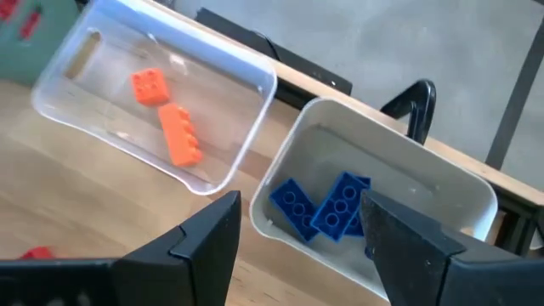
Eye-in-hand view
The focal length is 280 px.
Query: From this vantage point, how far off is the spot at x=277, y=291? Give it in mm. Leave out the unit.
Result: 308
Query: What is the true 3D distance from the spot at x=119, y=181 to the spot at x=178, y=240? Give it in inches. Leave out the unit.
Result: 11.8
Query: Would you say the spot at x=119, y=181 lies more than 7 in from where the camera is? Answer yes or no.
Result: Yes.
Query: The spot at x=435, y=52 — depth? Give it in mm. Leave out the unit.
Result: 1316
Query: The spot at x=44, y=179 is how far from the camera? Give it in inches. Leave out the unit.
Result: 12.5
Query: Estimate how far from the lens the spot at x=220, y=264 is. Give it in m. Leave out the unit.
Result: 0.079
